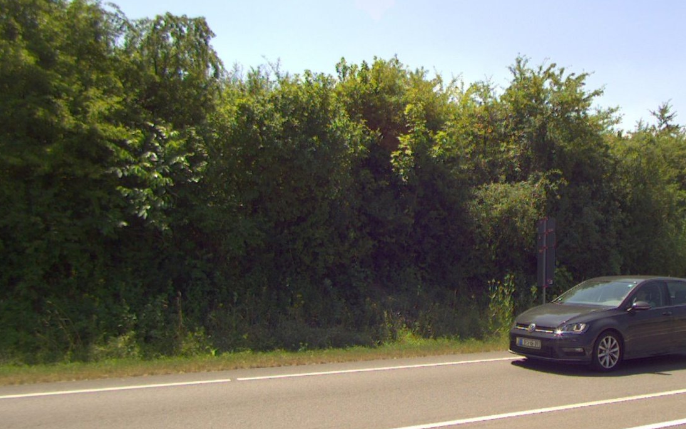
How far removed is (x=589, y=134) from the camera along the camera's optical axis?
59.4 ft

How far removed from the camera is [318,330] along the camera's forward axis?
39.5 feet

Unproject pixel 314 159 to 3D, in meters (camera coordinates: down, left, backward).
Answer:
(-1.16, 0.60, -14.13)

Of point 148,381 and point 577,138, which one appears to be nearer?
point 148,381

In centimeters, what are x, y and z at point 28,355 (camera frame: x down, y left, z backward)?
(220, 501, -1052)

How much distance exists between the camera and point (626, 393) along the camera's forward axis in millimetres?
6889

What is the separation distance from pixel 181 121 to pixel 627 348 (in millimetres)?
10925

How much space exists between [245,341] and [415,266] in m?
6.22

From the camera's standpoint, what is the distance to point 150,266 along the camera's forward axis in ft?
43.5

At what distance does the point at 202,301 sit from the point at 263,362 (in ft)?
13.3

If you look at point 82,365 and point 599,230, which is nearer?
point 82,365

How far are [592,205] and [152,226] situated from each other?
41.9 ft

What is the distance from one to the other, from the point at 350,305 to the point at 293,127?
3898 mm

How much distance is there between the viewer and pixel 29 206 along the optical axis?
1241 centimetres

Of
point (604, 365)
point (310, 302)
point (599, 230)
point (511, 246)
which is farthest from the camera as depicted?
point (599, 230)

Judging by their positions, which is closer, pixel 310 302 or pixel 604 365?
pixel 604 365

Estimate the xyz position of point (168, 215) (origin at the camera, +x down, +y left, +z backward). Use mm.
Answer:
(41, 3460, -13081)

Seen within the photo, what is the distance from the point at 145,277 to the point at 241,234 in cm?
208

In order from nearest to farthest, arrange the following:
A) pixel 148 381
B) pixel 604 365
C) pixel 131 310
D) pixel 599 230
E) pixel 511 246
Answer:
pixel 148 381 → pixel 604 365 → pixel 131 310 → pixel 511 246 → pixel 599 230

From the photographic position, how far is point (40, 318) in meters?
11.8

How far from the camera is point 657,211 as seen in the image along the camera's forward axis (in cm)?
2030

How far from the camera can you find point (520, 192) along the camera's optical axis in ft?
52.3

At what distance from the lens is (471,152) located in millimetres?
18999
